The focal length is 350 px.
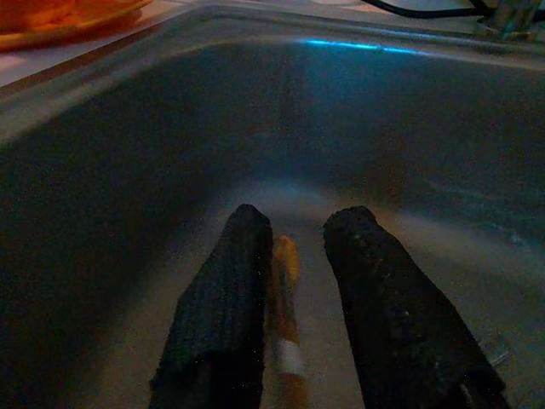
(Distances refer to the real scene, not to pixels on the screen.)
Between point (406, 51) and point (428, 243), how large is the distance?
0.577 ft

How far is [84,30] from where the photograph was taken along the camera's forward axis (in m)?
0.24

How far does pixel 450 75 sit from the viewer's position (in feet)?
0.82

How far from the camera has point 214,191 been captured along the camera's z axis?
31.4 cm

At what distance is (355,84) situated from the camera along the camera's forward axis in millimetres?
273

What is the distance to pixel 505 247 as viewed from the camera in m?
0.31

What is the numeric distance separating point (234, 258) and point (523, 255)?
0.33 metres

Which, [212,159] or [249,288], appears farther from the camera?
[212,159]

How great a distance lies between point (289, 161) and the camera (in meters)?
0.32

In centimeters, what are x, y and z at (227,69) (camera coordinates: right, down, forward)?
(-3.4, -10.1, 26.8)

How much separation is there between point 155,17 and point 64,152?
6.71 inches

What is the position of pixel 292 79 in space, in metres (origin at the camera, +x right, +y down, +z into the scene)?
(0.017, -0.097, 0.280)

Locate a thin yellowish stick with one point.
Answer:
(285, 290)

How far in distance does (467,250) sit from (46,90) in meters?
0.35

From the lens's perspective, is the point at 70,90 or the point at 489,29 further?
the point at 489,29

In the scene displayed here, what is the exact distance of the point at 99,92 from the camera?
20.1 centimetres

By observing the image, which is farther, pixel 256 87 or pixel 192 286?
pixel 256 87

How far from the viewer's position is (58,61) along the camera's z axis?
219mm
